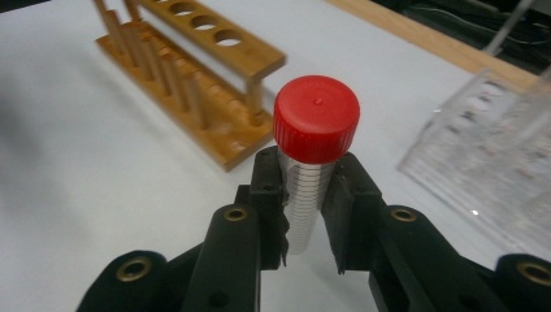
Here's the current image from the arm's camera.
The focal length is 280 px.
Input: closest to cam between the round red screw cap and the wooden tube rack?
Output: the round red screw cap
Input: Q: distance between the round red screw cap located at (316, 107) and the wooden tube rack located at (221, 113), in cm?
Output: approximately 21.0 centimetres
Input: In the real world, how wide is the round red screw cap, in cm?
Output: approximately 1.9 centimetres
